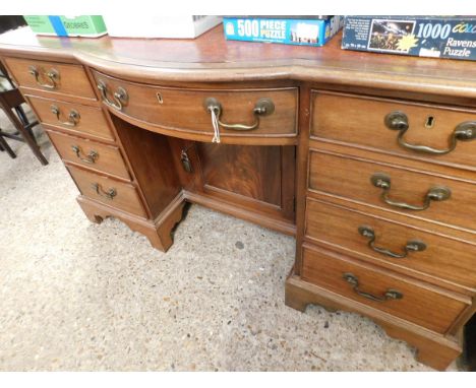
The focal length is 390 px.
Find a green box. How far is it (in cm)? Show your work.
Position in the image: (67, 25)
Edge pixels: (26, 22), (105, 27)
Span in pixels = √((105 − 26)² + (27 − 22)²) = 79 px
Real span ≈ 27.9 cm
Depth = focal length × real span ÷ span in pixels = 390 × 27.9 ÷ 79 = 137.7 cm
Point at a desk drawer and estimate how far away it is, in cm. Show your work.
Position in the image: (195, 109)
Edge pixels: (104, 99), (295, 117)
Span in pixels = √((295 − 104)² + (117 − 99)²) = 192 px
Real span ≈ 54.1 cm
Depth = focal length × real span ÷ span in pixels = 390 × 54.1 ÷ 192 = 109.9 cm
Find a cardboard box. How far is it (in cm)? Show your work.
Position in the image: (160, 25)
Edge pixels: (107, 25), (221, 21)
Span in pixels = √((221 − 107)² + (25 − 21)²) = 114 px
Real span ≈ 36.6 cm
Depth = focal length × real span ÷ span in pixels = 390 × 36.6 ÷ 114 = 125.2 cm
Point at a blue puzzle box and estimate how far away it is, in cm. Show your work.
Position in the image: (283, 29)
Edge pixels: (224, 28), (338, 29)
Span in pixels = √((338 − 224)² + (29 − 28)²) = 114 px
Real span ≈ 30.8 cm
Depth = focal length × real span ÷ span in pixels = 390 × 30.8 ÷ 114 = 105.4 cm
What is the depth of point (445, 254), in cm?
106.3
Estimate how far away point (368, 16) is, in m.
0.913
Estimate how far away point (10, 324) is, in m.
1.679
